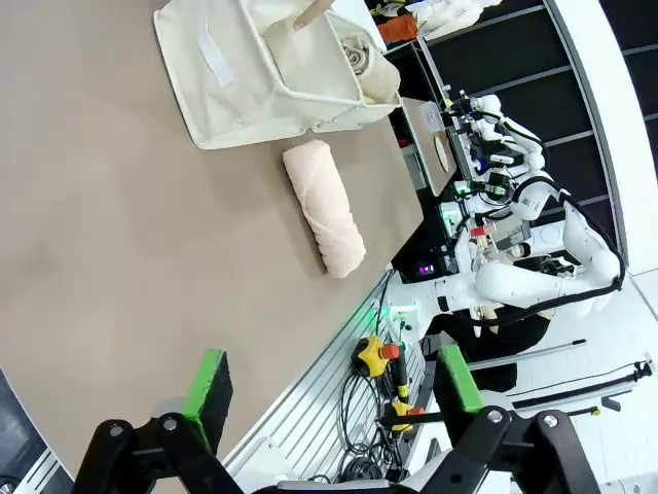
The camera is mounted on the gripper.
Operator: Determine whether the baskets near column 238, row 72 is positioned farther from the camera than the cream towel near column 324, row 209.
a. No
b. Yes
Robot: a. No
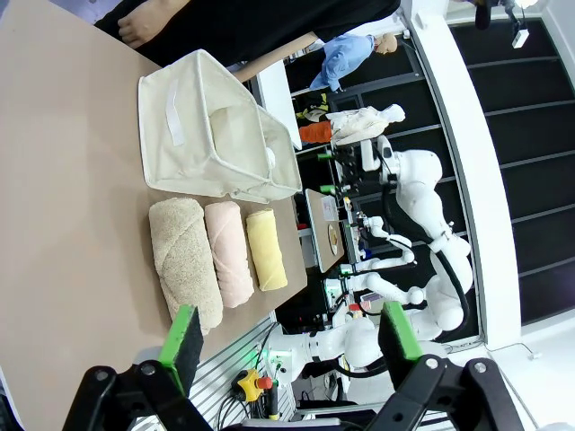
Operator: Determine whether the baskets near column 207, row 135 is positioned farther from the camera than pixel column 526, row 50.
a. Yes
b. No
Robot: b. No
